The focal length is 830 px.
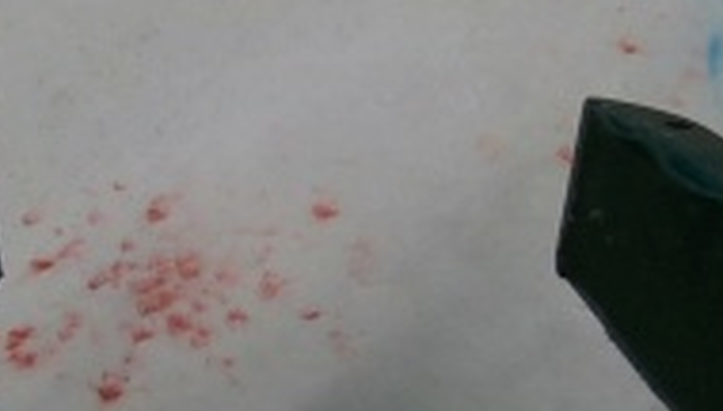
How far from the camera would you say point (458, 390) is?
0.445 feet

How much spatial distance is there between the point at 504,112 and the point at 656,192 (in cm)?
7.1

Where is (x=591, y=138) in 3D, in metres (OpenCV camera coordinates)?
(0.028, -0.008, 0.107)

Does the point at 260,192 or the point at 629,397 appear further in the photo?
the point at 260,192

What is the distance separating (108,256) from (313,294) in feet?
0.13

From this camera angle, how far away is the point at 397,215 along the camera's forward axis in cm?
15.4

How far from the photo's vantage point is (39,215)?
159 mm

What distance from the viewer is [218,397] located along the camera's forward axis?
137 mm

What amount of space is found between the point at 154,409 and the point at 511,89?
9.1 cm

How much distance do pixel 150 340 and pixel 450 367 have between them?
0.05 meters

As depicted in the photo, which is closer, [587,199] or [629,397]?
[587,199]

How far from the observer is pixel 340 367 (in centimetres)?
13.9

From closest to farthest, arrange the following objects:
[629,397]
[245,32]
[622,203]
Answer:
[622,203] < [629,397] < [245,32]

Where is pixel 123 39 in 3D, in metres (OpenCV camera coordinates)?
(-0.054, -0.038, 0.183)

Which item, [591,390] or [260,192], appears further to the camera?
[260,192]

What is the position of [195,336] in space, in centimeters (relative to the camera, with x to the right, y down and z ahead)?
(-2.9, 2.3, 14.3)

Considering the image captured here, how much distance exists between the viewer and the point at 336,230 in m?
0.15

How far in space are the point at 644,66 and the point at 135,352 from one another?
0.11 metres

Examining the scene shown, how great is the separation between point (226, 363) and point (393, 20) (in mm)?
83

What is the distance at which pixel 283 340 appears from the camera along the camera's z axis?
142mm

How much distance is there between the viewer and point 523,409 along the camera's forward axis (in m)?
0.13

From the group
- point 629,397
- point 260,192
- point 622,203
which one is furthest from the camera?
point 260,192

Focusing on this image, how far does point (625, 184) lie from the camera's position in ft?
0.33
